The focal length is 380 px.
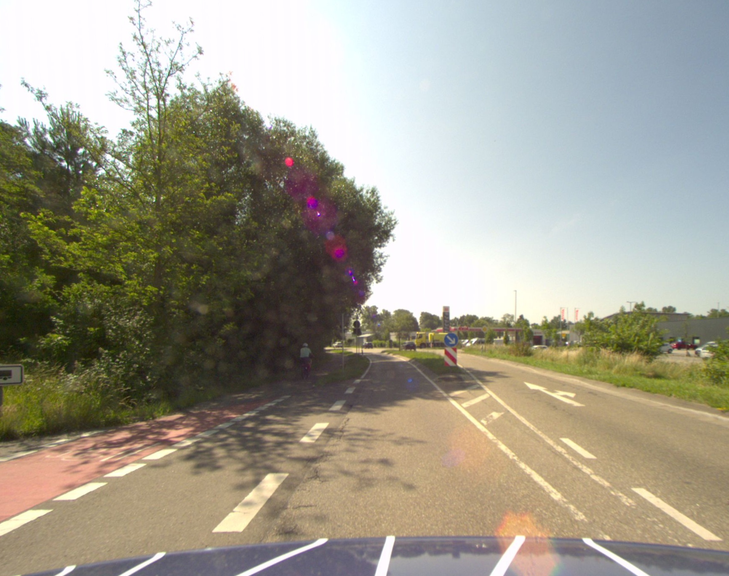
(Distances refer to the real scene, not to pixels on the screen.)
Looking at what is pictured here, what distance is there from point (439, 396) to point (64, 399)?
31.5 feet

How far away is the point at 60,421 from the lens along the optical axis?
748cm

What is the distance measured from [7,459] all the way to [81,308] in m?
7.99

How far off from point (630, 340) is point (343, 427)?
2053 centimetres

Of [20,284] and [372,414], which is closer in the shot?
[372,414]

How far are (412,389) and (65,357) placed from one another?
11005 mm

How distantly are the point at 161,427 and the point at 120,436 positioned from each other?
0.92 meters

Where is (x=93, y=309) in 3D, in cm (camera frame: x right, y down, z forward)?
(-881, 76, 1329)

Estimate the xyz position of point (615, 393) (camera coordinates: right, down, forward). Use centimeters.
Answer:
(703, 288, 989)

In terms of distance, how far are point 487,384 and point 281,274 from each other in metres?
11.0

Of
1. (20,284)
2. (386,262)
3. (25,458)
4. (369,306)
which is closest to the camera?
(25,458)

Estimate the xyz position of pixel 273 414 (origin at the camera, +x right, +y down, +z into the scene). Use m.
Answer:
(-2.22, 3.14, 9.33)

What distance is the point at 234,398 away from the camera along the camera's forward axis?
12705 millimetres

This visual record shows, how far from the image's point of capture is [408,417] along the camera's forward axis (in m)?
8.44

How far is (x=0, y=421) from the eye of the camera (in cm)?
691

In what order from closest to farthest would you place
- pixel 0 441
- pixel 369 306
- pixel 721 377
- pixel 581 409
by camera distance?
pixel 0 441, pixel 581 409, pixel 721 377, pixel 369 306

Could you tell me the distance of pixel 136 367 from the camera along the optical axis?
11.2 metres

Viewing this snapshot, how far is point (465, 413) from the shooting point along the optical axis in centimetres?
858

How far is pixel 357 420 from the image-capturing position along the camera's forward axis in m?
8.18

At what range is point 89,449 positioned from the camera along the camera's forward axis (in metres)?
6.52

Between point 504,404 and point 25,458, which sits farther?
point 504,404

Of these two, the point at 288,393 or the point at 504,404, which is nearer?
the point at 504,404

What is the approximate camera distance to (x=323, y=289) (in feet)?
78.2
